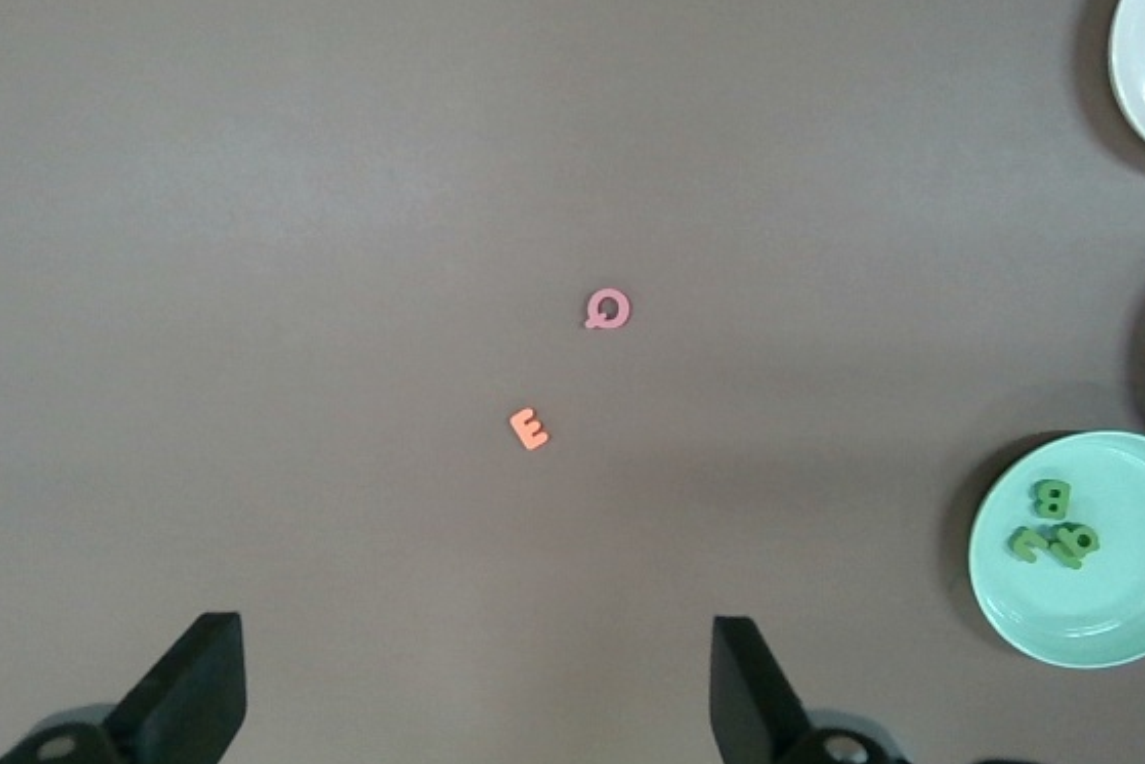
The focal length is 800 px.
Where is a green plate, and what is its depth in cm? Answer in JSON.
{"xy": [1105, 613], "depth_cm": 66.3}
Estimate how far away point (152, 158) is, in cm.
64.4
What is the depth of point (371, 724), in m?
0.70
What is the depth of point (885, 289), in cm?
63.7
